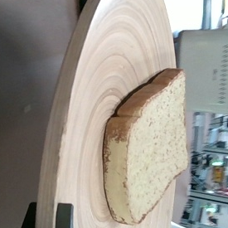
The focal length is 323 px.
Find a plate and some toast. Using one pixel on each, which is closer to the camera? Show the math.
Plate: at (92, 77), depth ≈ 20.0 cm
Toast: at (146, 147), depth ≈ 26.9 cm
Compare the depths: 20.0 < 26.9
Closer to the camera: plate
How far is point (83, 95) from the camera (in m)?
0.19
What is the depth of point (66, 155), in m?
0.18
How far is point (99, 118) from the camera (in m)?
0.23
